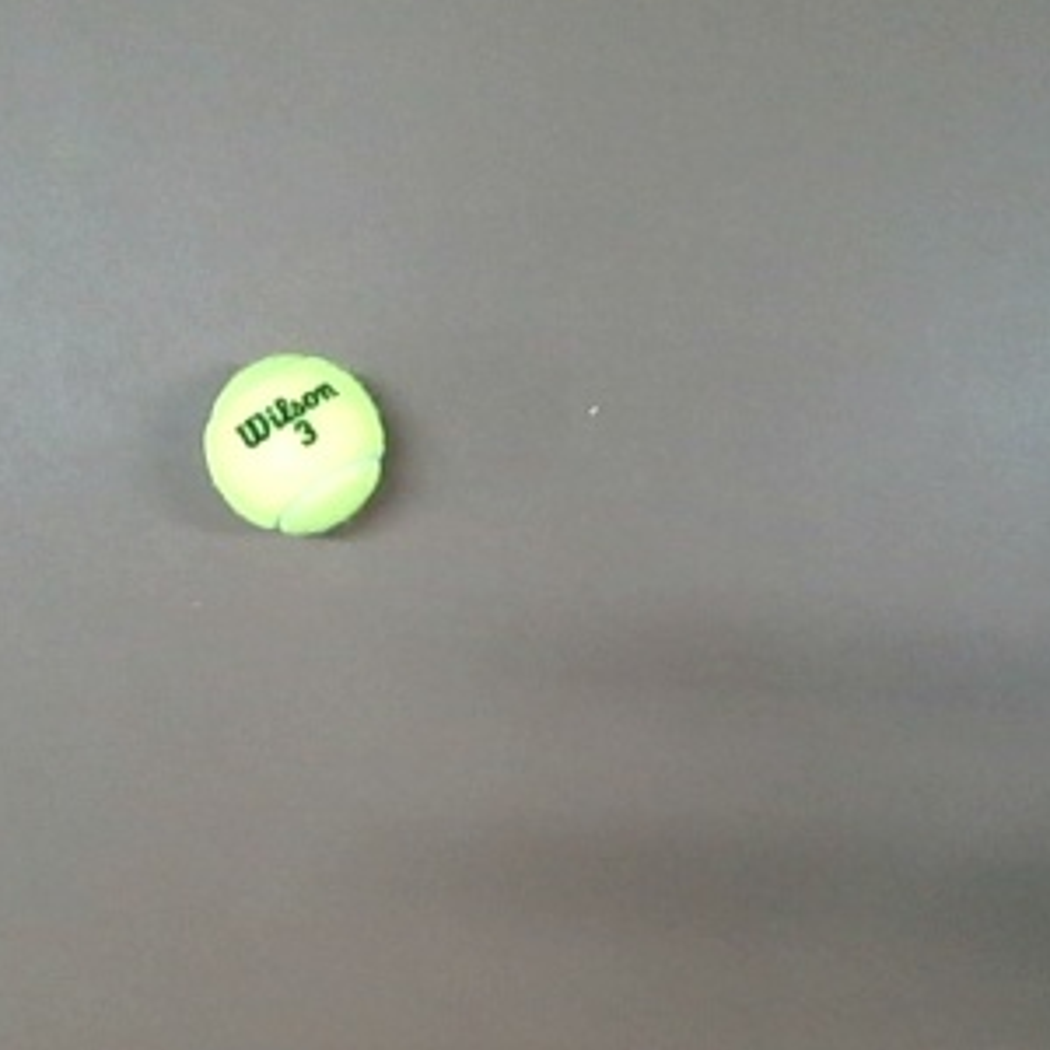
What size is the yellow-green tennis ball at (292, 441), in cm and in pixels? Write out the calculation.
Physical size ≈ 6.7 cm
Edge pixels: (231, 380), (358, 506)
Size in pixels = √((358 - 231)² + (506 - 380)²) = 179 px
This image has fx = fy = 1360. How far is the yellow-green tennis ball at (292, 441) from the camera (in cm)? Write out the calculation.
Depth = focal length × physical size / size in pixels = 1360 × 6.7 / 179 = 50.9 cm
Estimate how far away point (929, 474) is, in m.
0.571
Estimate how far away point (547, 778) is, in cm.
59.2
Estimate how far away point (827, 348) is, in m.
0.561
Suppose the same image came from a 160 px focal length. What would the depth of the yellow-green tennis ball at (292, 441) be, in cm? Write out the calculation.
Depth = focal length × physical size / size in pixels = 160 × 6.7 / 179 = 6.0 cm
